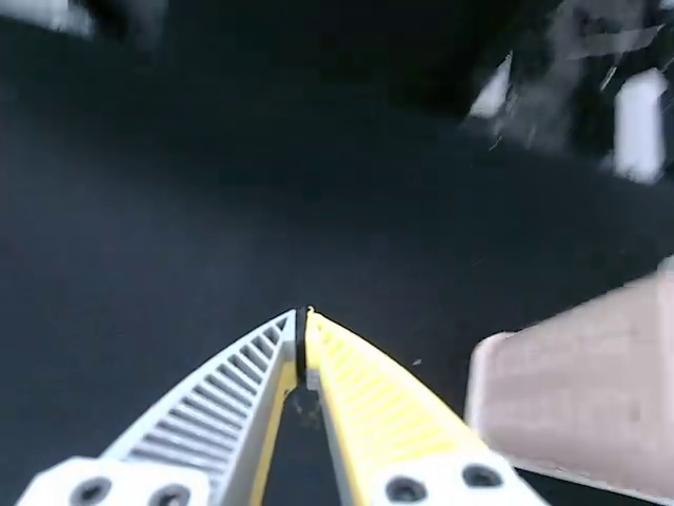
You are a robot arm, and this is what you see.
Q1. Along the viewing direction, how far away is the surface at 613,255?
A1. The surface at 613,255 has a depth from the camera of 13.2 in.

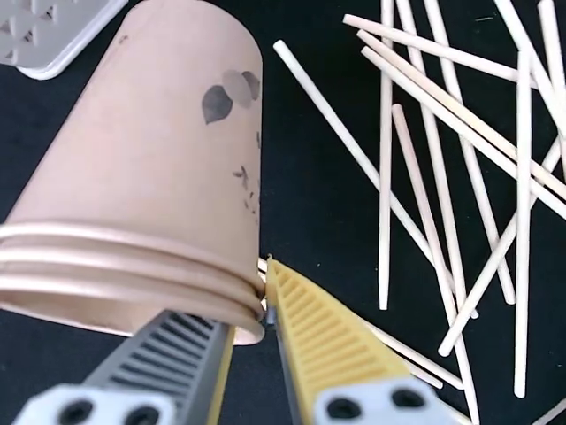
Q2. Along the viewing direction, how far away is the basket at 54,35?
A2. The basket at 54,35 has a depth from the camera of 8.5 in.

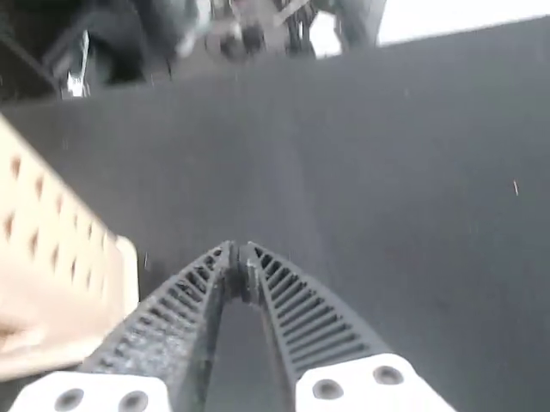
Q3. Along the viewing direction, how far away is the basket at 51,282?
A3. The basket at 51,282 has a depth from the camera of 6.6 in.

